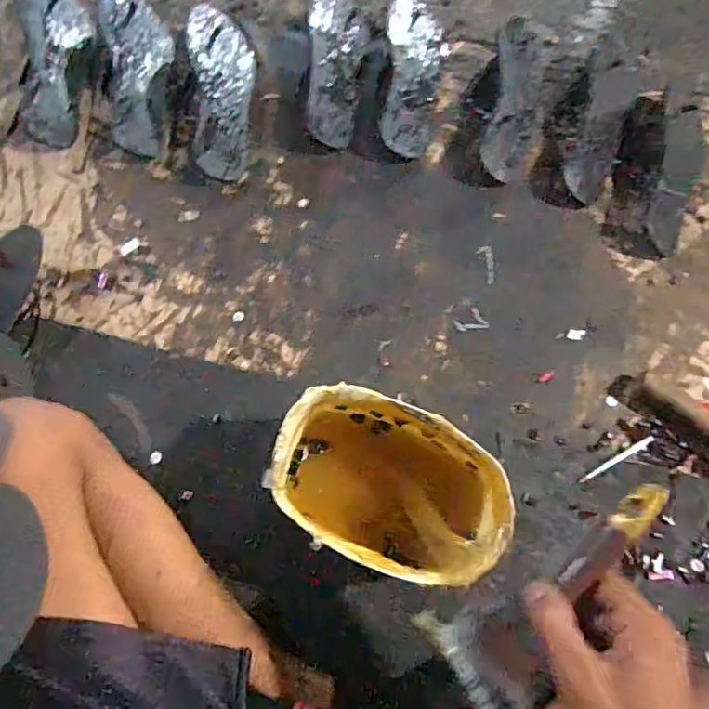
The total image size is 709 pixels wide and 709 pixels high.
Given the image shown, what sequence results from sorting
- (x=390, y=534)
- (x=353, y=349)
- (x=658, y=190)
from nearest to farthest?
(x=390, y=534) < (x=353, y=349) < (x=658, y=190)

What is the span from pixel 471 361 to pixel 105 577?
1.385 feet

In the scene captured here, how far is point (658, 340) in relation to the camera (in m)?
0.63

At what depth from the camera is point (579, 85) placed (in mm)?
724

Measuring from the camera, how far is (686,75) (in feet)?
2.38

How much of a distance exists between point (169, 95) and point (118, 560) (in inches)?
21.91

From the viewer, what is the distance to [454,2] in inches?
30.51

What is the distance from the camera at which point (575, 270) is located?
25.53 inches

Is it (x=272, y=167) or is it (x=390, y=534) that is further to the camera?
(x=272, y=167)

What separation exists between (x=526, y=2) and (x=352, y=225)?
1.464 feet

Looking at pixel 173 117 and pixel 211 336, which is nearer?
pixel 211 336

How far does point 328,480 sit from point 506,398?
0.744 feet

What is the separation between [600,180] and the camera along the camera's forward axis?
0.68m

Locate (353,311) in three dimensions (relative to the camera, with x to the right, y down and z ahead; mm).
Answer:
(-1, -50, 633)

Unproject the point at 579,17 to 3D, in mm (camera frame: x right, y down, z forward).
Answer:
(324, -487, 775)

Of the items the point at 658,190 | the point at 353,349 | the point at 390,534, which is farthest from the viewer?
the point at 658,190

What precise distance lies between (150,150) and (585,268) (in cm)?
56.3

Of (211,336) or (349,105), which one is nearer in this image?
(211,336)

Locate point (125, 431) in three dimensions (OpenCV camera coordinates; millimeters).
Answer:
(-241, 81, 565)

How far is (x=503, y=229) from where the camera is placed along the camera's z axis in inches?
26.12

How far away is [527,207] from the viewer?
66.4 cm

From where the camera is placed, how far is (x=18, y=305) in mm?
603

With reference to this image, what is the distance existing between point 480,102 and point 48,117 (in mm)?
559
